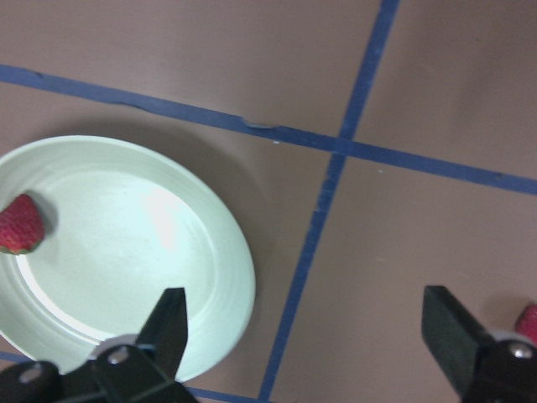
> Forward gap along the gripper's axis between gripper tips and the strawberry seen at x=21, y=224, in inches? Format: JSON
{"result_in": 3.3}
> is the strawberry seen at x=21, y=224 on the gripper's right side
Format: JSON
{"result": false}
